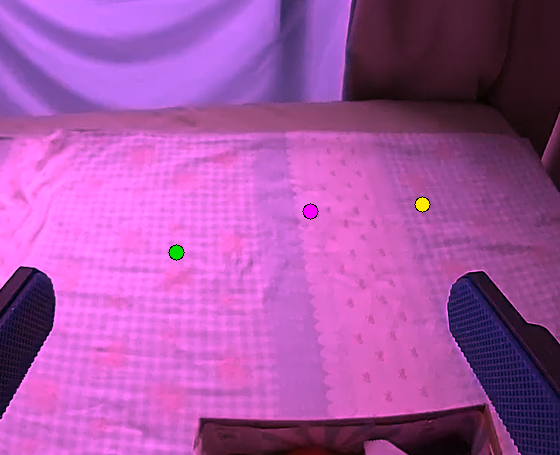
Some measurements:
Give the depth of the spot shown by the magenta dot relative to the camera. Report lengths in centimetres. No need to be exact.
Roughly 78 cm from the viewpoint.

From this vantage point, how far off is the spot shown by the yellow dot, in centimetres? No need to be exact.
I'd estimate 79 cm.

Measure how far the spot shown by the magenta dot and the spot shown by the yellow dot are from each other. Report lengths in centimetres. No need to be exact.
Around 20 cm, point to point.

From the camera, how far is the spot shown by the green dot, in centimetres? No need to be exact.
About 71 cm.

